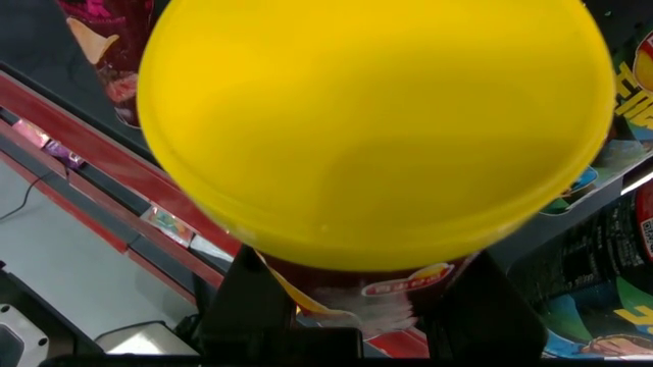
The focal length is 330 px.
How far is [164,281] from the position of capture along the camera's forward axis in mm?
1057

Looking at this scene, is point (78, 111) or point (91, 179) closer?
point (78, 111)

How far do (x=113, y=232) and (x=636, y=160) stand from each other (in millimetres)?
1277

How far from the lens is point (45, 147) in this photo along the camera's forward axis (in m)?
0.797

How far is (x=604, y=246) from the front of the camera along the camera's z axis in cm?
15.0

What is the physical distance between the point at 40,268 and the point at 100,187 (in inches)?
25.10

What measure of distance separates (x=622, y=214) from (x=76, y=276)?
4.512 ft

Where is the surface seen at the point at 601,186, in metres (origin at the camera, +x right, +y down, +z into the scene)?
(0.214, 0.001, 0.255)

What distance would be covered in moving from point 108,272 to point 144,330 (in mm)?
282

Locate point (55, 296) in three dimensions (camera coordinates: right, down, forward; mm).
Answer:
(-864, 362, 1076)

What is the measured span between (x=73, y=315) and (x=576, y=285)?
52.20 inches

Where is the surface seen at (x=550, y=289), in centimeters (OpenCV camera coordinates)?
(12.2, 5.7, 17.8)

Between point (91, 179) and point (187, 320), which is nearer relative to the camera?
point (91, 179)

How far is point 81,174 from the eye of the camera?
2.500 ft

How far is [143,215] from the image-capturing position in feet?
2.350

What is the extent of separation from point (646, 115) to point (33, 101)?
51.4 cm

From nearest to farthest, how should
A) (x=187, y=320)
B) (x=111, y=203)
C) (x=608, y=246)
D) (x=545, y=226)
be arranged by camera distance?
(x=608, y=246), (x=545, y=226), (x=111, y=203), (x=187, y=320)

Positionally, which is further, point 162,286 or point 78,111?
point 162,286

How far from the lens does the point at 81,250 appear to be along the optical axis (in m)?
1.139

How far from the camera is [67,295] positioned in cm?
107.4

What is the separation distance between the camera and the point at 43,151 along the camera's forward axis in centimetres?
78.9

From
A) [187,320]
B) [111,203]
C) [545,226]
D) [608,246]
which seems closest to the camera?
[608,246]

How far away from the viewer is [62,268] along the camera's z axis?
1.112 m
